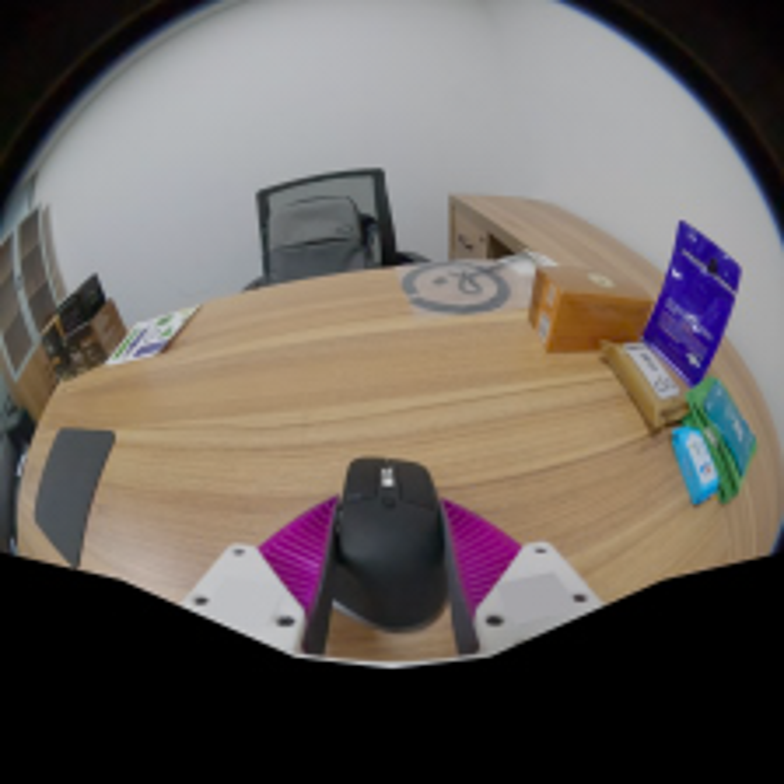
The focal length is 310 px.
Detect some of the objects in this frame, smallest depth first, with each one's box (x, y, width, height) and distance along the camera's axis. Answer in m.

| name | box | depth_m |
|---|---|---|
| orange cardboard box | [528, 266, 126, 88] | 0.273 |
| black office chair | [245, 168, 182, 122] | 0.759 |

